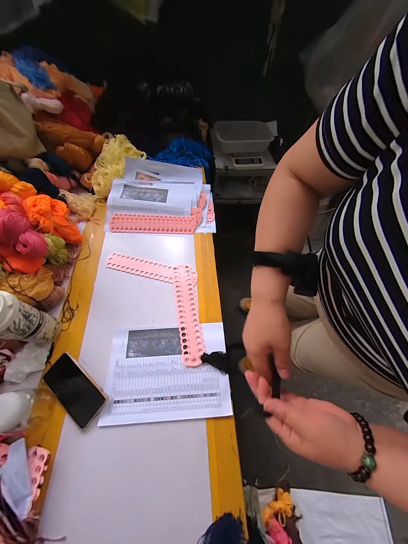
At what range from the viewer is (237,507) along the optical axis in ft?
1.21

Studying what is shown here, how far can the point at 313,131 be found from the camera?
24.5cm

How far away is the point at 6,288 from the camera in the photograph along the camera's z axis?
18.65 inches

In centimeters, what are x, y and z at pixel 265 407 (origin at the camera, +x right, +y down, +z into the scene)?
(8.3, 18.4, 26.2)

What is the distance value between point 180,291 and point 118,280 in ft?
0.65

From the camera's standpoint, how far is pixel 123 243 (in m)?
0.66

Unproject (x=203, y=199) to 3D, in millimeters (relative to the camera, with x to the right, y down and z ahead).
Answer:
(-3, -281, 748)

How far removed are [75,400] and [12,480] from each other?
153 mm

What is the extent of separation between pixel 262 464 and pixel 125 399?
88.3cm

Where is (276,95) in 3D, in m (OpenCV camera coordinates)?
(0.395, -0.957, 1.048)

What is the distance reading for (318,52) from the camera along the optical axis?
0.92m

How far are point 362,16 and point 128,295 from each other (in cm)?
147.9

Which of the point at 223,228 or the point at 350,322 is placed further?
the point at 223,228

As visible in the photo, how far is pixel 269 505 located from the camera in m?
0.83

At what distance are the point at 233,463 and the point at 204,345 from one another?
238mm

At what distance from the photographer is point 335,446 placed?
0.22 meters

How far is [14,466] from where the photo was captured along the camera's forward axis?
1.136 feet

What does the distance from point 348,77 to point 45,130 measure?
4.972ft

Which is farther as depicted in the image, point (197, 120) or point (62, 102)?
point (197, 120)

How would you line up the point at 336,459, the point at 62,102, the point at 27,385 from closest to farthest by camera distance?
the point at 336,459
the point at 27,385
the point at 62,102

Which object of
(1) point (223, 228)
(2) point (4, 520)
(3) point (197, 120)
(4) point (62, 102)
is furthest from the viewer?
(1) point (223, 228)

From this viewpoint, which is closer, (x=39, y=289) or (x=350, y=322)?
(x=350, y=322)

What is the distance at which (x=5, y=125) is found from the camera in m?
0.59
